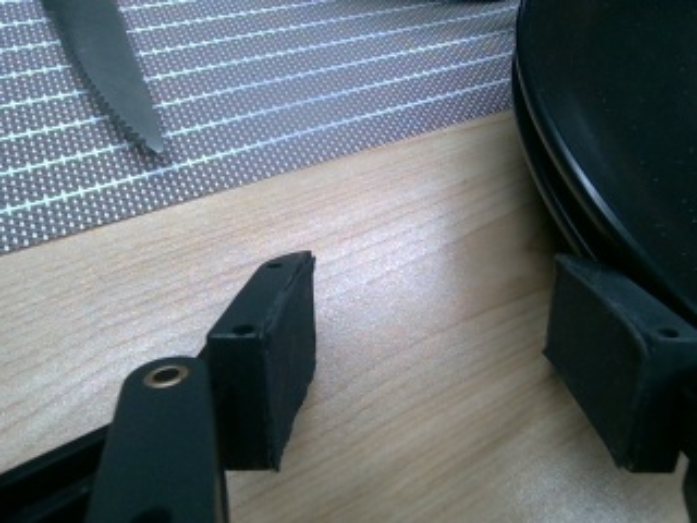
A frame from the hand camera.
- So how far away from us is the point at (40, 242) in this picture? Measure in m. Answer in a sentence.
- The camera is separated from the point at (40, 242) by 0.118 metres.
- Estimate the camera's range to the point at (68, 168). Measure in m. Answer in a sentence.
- From the viewpoint of this photo, the point at (68, 168) is 0.130 metres away.
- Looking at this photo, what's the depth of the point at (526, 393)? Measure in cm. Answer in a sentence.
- The depth of the point at (526, 393) is 10.8 centimetres.
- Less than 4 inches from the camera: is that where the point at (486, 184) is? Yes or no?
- No.
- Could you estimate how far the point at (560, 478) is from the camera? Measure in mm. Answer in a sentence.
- The range from the camera to the point at (560, 478) is 98 millimetres.
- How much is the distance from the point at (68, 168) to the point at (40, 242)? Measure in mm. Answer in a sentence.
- The real-world distance between the point at (68, 168) and the point at (40, 242) is approximately 23 millimetres.
